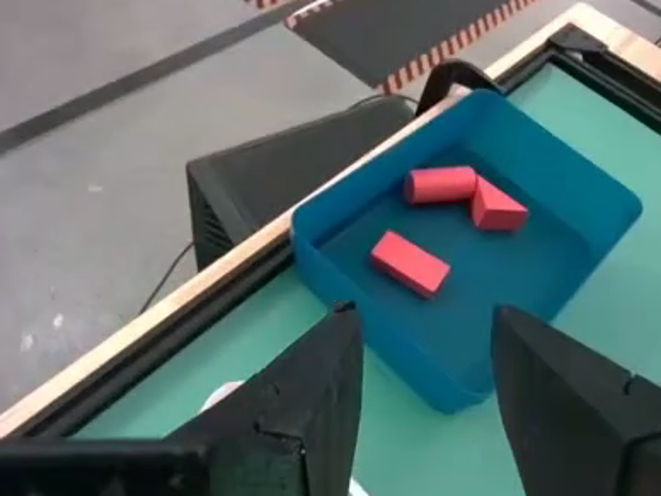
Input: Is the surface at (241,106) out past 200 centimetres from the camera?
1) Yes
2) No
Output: 2
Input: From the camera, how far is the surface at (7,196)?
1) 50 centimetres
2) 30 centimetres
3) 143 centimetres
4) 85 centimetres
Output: 3
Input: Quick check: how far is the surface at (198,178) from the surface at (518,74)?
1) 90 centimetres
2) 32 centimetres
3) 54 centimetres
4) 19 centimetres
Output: 3
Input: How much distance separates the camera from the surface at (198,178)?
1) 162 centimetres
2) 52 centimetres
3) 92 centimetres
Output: 3
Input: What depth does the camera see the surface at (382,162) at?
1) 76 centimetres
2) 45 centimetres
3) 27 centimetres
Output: 2
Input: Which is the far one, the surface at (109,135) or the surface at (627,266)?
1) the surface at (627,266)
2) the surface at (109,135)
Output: 2
